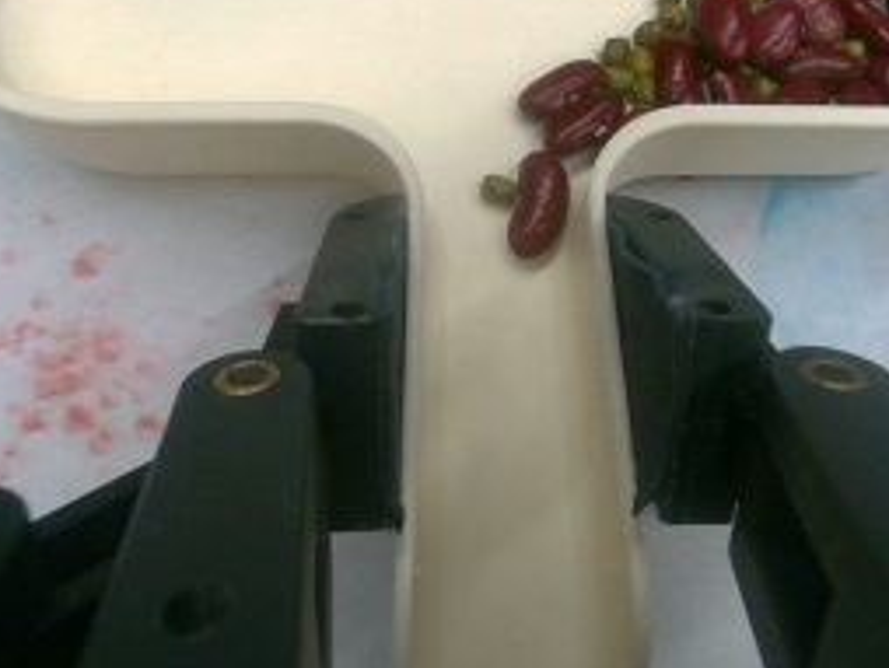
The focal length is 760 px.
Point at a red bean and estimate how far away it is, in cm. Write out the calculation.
Pixel: (540, 208)
Opposite edges: (531, 255), (549, 155)
Size in pixels = sqrt((549 - 531)^2 + (255 - 155)^2) = 102 px
True size: about 1.4 cm
Depth = focal length * true size / size in pixels = 760 * 1.4 / 102 = 10.4 cm
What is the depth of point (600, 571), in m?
0.095
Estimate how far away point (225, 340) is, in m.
0.117
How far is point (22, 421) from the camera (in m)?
0.114
